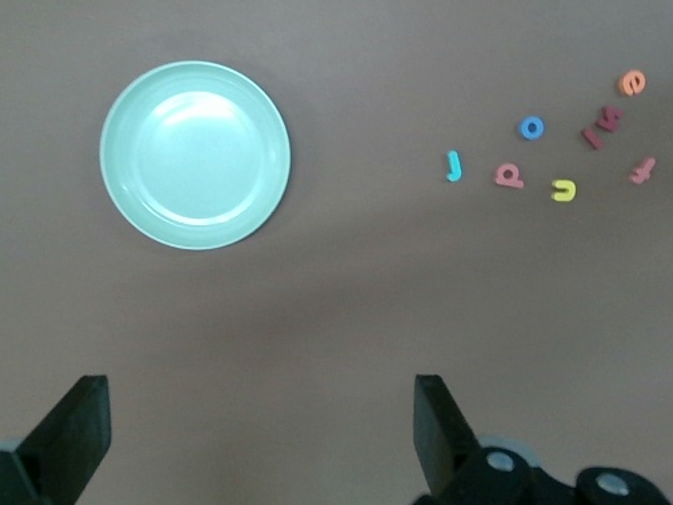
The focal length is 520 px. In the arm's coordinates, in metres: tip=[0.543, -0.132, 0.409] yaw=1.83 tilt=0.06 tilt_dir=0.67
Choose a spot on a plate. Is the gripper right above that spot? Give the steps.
Plate: pixel (195, 157)
Going straight down, the gripper lands at: (277, 196)
Gap right in the picture ≈ -0.088 m
Gap up in the picture ≈ 0.042 m
Picture right, in the arm's axes = (cos(yaw), sin(yaw)) = (cos(1.83), sin(1.83)) = (-0.256, 0.967)
Picture up, in the arm's axes = (-sin(yaw), cos(yaw)) = (-0.967, -0.256)
Move = gap right * picture right + gap up * picture up = -0.088 * (-0.256, 0.967) + 0.042 * (-0.967, -0.256) = (-0.018, -0.096) m
Goal = tip + move = (0.543, -0.132) + (-0.018, -0.096) = (0.525, -0.228) m
Length of the move = sqrt((-0.018)^2 + (-0.096)^2) = 0.098 m
Lined up (within 0.02 m)? 0.098 >= 0.02, so no
